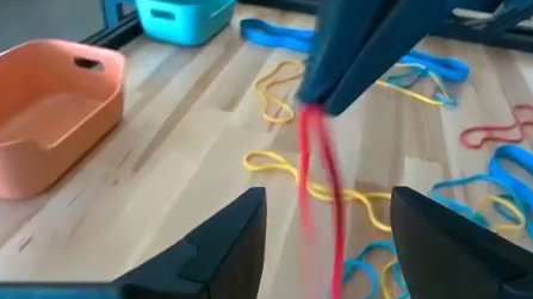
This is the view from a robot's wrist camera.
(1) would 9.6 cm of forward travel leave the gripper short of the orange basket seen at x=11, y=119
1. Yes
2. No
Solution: 1. Yes
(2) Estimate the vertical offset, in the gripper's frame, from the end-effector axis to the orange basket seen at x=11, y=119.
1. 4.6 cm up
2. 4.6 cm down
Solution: 2. 4.6 cm down
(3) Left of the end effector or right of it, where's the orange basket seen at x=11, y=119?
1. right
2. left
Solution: 2. left
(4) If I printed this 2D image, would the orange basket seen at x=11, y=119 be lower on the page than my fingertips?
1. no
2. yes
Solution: 1. no
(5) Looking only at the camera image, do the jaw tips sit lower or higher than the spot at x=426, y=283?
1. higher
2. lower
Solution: 1. higher
